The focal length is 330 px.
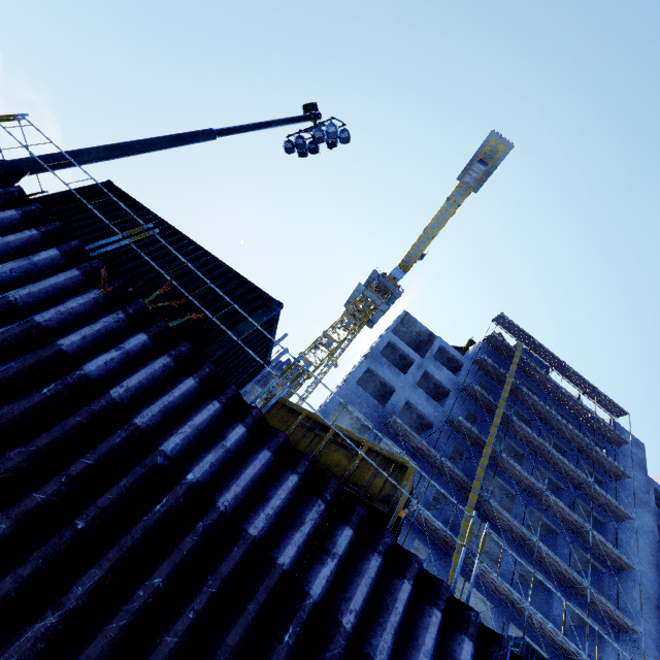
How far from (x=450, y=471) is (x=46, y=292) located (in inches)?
953

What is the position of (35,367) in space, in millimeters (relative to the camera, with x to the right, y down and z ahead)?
(-3726, 476, 4176)

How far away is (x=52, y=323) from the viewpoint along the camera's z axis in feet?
14.9

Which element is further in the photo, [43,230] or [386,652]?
[43,230]

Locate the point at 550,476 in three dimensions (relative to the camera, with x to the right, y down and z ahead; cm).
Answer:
(1843, 1230, 2762)

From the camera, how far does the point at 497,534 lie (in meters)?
22.7

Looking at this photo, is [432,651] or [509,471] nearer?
[432,651]

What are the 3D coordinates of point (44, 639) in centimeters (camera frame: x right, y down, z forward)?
(-260, 282, 300)

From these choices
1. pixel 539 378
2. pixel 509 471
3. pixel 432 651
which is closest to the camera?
pixel 432 651

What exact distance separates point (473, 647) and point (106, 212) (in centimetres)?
1075

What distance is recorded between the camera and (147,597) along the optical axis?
3.37 m

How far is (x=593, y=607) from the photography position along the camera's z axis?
22250 mm

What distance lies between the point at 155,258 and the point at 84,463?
497 cm

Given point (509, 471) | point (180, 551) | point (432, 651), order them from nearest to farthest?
1. point (180, 551)
2. point (432, 651)
3. point (509, 471)

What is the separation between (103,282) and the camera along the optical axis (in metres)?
4.91

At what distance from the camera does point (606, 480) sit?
97.0ft

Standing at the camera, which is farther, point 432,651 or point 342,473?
point 342,473

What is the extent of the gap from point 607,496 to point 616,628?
847 centimetres

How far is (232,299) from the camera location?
285 inches

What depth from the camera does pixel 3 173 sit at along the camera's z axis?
5.57 metres

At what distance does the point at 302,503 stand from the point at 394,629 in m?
1.77

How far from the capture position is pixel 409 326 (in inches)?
1304

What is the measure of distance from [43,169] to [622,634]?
1491 inches
